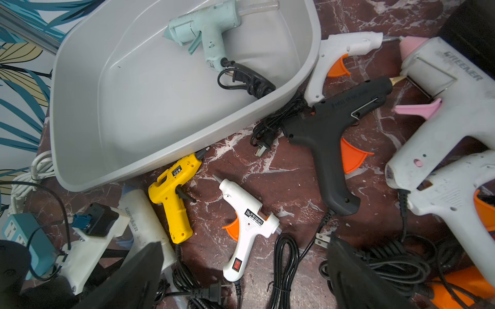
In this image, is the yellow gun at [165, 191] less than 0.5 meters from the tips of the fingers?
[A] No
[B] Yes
[B] Yes
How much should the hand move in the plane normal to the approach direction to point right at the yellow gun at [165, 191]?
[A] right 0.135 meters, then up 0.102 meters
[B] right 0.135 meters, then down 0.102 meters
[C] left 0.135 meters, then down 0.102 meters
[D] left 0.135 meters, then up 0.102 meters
[C] left 0.135 meters, then down 0.102 meters
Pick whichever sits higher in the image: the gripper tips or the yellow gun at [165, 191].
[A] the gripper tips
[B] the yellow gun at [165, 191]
[B] the yellow gun at [165, 191]
